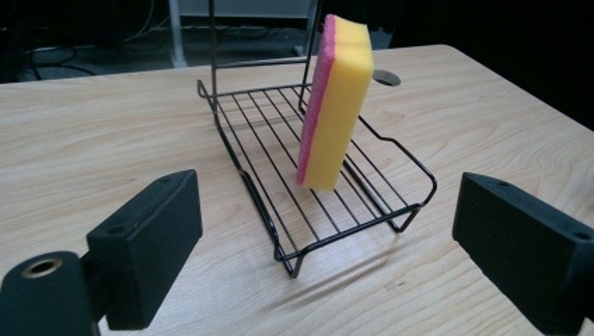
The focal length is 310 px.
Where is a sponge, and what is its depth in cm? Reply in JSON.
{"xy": [343, 72], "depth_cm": 17.1}
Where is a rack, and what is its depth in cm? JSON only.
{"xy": [310, 219], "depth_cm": 26.6}
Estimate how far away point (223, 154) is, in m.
0.300
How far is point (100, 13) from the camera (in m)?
1.283
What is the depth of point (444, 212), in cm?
29.8
